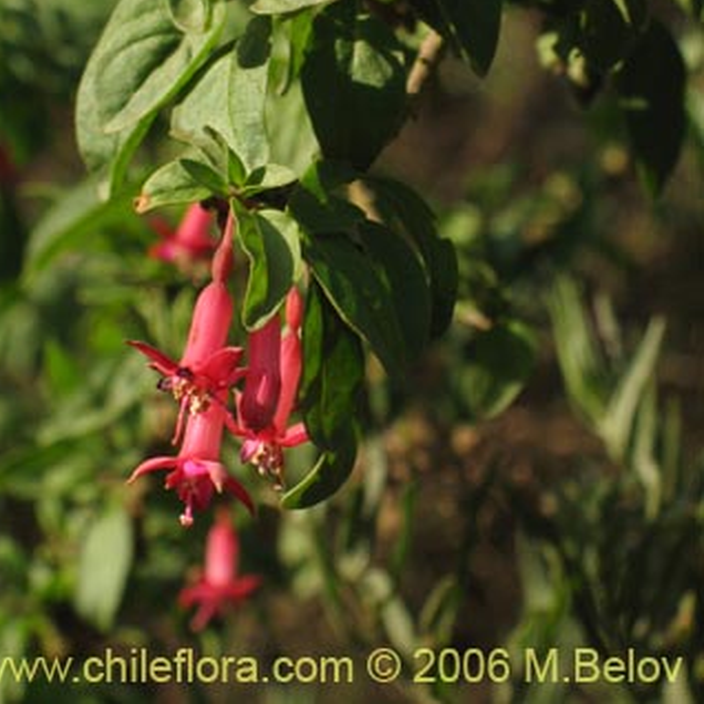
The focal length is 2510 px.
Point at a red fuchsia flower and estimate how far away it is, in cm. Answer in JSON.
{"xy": [202, 348], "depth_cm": 25.7}
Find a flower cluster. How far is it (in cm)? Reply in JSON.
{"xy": [226, 390], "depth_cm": 25.7}
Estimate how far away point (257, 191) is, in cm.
24.2
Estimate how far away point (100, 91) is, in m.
0.259
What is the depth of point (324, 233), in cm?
24.2
